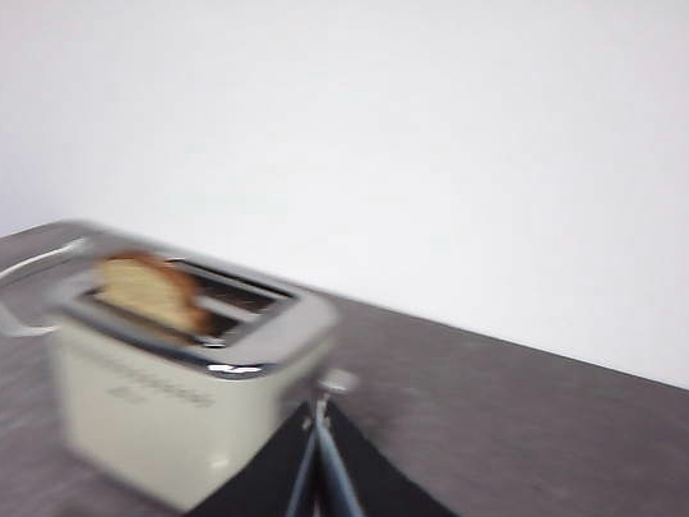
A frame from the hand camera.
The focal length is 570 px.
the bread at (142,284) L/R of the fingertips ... Left
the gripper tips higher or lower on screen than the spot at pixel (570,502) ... Higher
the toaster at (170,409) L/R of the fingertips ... Left
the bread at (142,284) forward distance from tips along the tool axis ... 0.340 m
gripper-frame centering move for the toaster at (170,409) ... Left 0.118 m, then down 0.173 m
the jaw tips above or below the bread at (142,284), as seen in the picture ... Below
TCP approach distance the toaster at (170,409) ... 0.296 m
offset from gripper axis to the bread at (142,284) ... Left 0.143 m, then down 0.083 m
